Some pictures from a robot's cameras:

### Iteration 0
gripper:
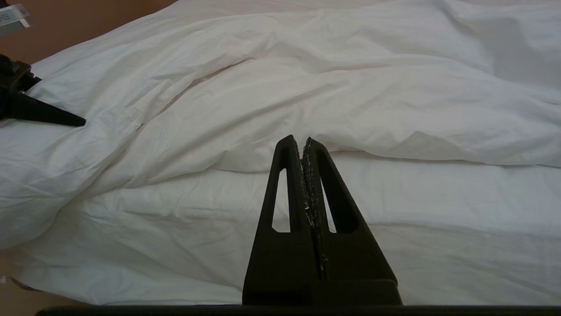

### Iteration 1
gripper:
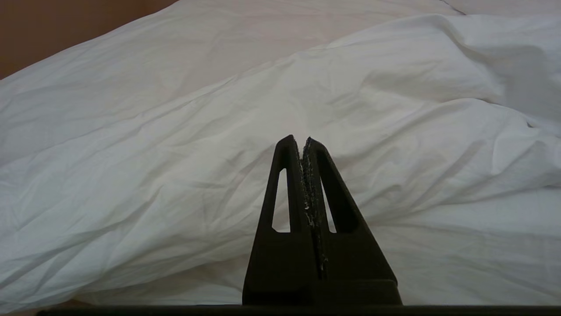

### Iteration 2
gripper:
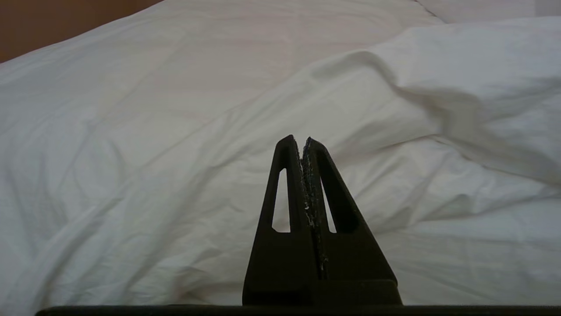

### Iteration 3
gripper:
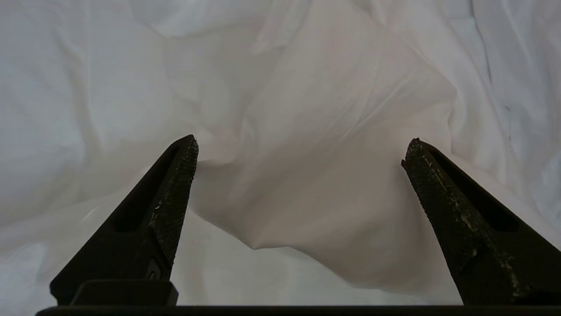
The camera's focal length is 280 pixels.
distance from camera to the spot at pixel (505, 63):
12.7 inches.
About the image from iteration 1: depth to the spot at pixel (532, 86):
11.7 inches.
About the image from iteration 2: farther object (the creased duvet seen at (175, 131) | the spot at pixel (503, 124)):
The creased duvet seen at (175, 131).
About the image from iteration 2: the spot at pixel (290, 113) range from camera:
10.8 inches.
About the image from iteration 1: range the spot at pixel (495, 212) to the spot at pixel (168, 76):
23.3 inches.
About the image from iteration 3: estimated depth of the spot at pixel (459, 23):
13.4 inches.
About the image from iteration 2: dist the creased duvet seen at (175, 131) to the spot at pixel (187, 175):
7.0 inches.
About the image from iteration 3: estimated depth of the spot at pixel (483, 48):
13.2 inches.
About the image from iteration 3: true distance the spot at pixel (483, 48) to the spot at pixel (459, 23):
1.6 inches.
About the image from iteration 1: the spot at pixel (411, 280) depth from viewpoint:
16.5 inches.
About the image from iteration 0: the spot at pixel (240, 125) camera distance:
16.0 inches.
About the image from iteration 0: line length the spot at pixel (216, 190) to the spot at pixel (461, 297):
15.7 inches.
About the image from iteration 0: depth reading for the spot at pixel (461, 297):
16.7 inches.
